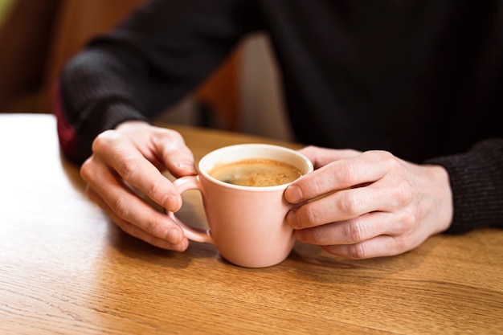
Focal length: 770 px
1. How far from the camera would you say the cup handle located at [185, 226] is?
About 21.6 inches from the camera.
2. I'd like to know the width of the pink ceramic cup located at [243, 208].
My estimate is 3.3 inches.
3. I'd like to know the width of the cup handle located at [185, 226].
About 1.1 inches, judging by the image.
4. The pink ceramic cup located at [243, 208] to the cup handle located at [185, 226], how far?
It comes to 2.3 inches.
5. What's the end-to-end length of the cup handle located at [185, 226]?
Approximately 1.8 inches.
6. The cup rim located at [251, 145] length?
It comes to about 3.2 inches.
